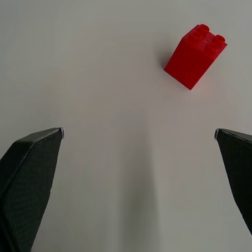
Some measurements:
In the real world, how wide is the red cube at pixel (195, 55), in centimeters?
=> About 3.2 cm across.
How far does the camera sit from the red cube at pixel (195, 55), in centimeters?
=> Its depth is about 17.9 cm.
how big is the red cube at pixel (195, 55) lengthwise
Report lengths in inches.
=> About 1.9 in, I think.
